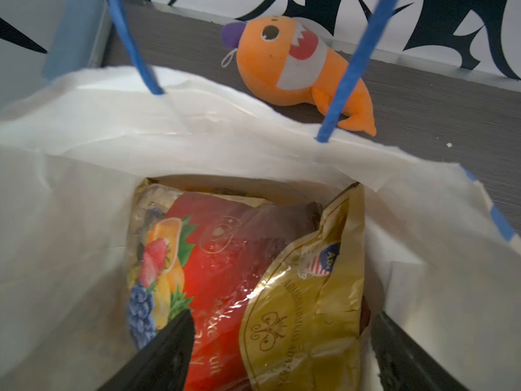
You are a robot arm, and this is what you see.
Is the bag at pixel column 75, row 144 closer to the image's left edge than to its right edge? Answer: yes
If a crop mistakenly cut the part of the bag at pixel column 75, row 144 out of the photo, which half was kept, left or right? Answer: right
